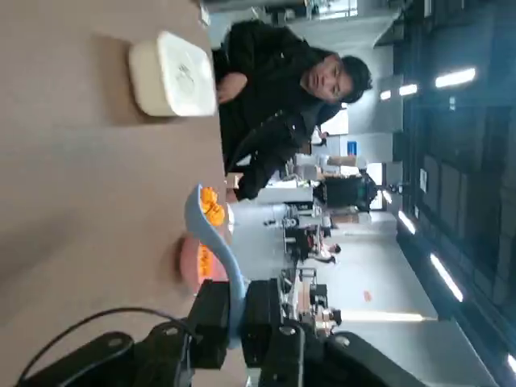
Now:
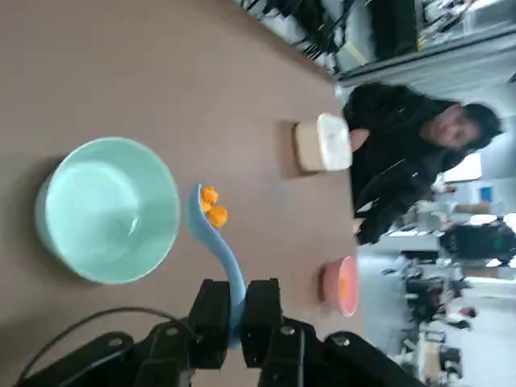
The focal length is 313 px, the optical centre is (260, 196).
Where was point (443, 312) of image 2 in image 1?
[316, 251]
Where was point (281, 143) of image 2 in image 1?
[103, 71]
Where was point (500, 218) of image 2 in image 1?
[363, 170]
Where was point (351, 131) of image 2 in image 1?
[226, 73]
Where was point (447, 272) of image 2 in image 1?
[319, 220]
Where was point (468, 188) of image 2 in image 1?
[339, 141]
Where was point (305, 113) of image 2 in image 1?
[145, 33]
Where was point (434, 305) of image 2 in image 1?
[309, 245]
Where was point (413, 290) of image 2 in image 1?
[291, 235]
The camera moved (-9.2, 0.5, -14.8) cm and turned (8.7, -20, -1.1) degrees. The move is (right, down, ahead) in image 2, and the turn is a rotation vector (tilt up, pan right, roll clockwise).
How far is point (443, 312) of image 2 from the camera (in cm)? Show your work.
Same point in image 1: (316, 251)
Lens distortion: small
With the camera's turn undone = (316, 251) rotated by (-8.7, 20, 1.1) degrees = (446, 316)
Disparity in y = 316 - 312 = 4 px, too small to triangulate
Depth by eye ≈ 680.6 cm
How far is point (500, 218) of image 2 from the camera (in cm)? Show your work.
Same point in image 1: (363, 170)
Lens distortion: small
With the camera's turn undone = (363, 170) rotated by (-8.7, 20, 1.1) degrees = (507, 221)
Disparity in x = 507 - 500 = 7 px, too small to triangulate
Depth by eye ≈ 214.9 cm
